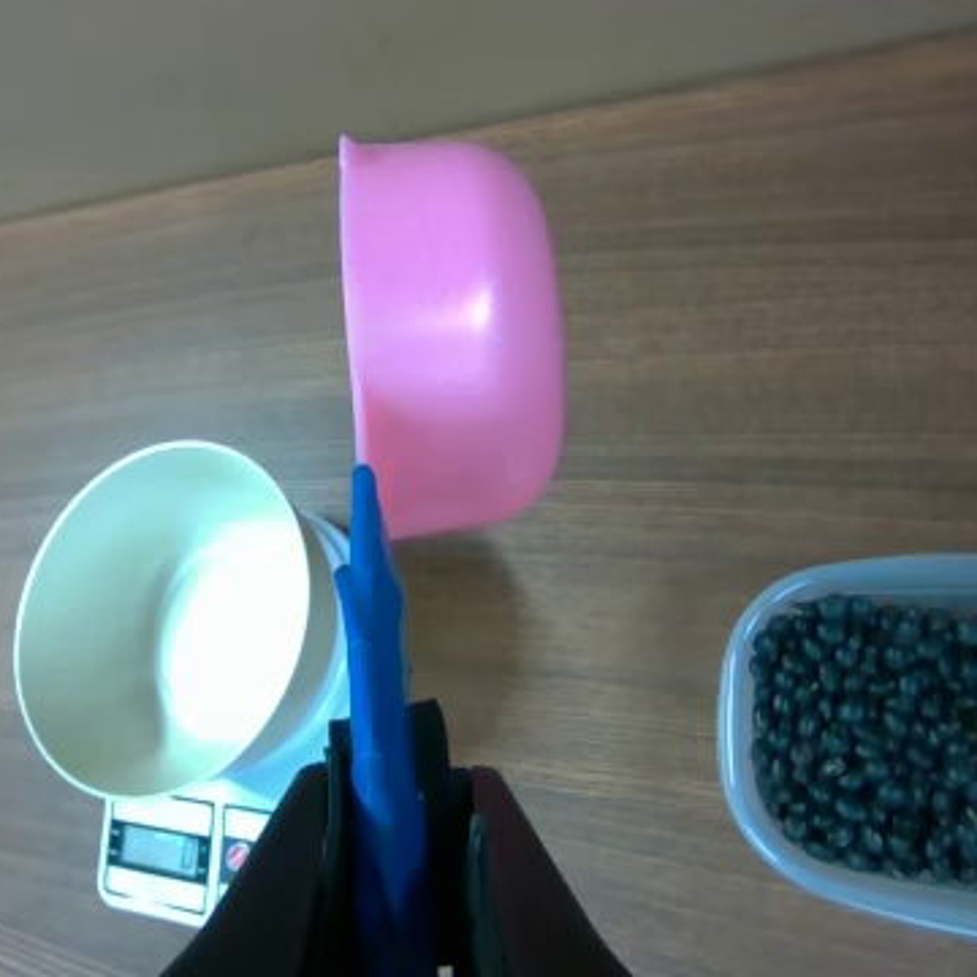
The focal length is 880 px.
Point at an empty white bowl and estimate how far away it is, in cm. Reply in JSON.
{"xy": [175, 652], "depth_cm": 47.4}
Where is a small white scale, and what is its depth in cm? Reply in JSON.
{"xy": [158, 848], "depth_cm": 46.1}
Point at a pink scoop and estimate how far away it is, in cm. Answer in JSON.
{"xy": [457, 337], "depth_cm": 11.7}
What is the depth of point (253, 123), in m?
0.578
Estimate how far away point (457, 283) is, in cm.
11.7
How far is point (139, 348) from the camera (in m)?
0.612
